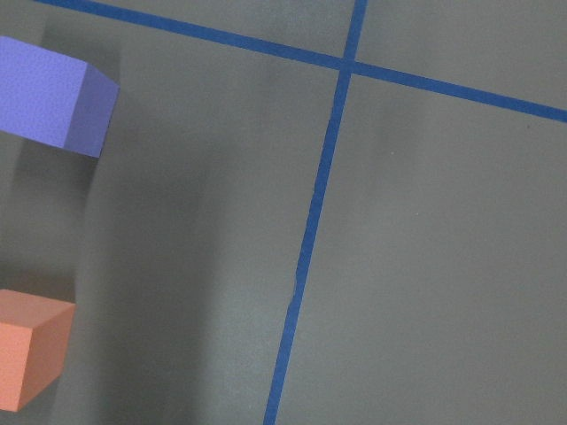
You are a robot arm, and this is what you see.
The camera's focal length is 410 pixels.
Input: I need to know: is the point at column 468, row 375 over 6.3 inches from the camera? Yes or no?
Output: Yes
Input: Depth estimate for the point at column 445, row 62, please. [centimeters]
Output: 34.4 centimeters
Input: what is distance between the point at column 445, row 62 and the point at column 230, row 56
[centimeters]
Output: 18.0 centimeters
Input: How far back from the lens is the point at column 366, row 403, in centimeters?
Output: 35.2 centimeters
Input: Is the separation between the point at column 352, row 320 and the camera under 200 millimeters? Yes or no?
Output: No
